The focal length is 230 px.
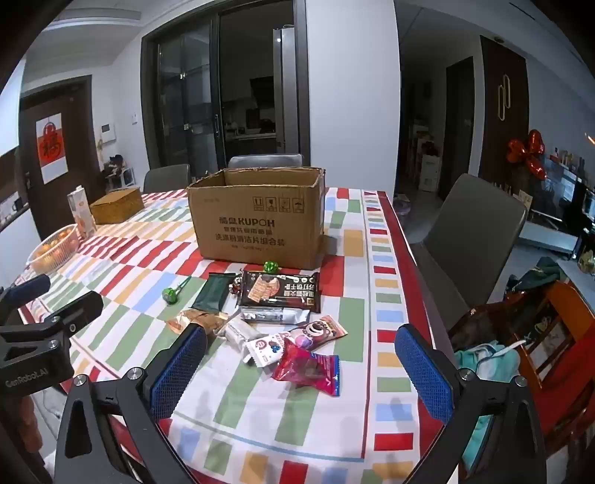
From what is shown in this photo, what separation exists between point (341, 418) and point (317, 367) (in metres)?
0.06

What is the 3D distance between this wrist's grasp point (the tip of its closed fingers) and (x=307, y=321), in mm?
186

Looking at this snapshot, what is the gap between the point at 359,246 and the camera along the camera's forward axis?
0.47 metres

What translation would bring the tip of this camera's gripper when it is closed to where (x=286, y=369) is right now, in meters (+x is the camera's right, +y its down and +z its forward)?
(-0.016, 0.080, 0.087)

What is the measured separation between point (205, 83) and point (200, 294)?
190.6 centimetres

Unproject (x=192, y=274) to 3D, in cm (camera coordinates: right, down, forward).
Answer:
(-20.9, 3.4, 40.8)

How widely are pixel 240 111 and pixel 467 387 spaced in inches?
169.13

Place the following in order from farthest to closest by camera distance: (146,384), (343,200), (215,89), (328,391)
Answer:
(215,89), (343,200), (328,391), (146,384)

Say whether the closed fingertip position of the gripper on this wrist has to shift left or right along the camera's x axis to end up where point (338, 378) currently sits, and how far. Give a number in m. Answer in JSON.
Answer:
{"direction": "right", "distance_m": 0.040}

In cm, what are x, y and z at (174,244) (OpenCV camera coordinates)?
(-31.2, -3.0, 50.8)

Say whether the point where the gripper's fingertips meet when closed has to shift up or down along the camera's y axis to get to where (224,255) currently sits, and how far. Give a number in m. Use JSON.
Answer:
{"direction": "up", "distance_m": 0.037}

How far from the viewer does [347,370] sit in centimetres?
24.4

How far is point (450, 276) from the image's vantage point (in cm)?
71.2

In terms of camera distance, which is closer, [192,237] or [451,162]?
[192,237]

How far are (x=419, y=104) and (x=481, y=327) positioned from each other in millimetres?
4464

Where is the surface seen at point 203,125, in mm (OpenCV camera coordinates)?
(-823, -1109, 1590)

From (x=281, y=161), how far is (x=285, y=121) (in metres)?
0.90

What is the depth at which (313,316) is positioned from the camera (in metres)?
0.32

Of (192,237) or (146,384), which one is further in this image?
(192,237)

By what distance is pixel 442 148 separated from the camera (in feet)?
8.89

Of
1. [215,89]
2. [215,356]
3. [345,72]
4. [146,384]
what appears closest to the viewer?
[146,384]

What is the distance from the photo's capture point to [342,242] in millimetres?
487

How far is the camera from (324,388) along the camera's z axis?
215mm

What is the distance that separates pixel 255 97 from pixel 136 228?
358.8 centimetres

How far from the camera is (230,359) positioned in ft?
0.85

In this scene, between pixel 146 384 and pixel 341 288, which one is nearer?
pixel 146 384

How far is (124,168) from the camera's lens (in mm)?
1717
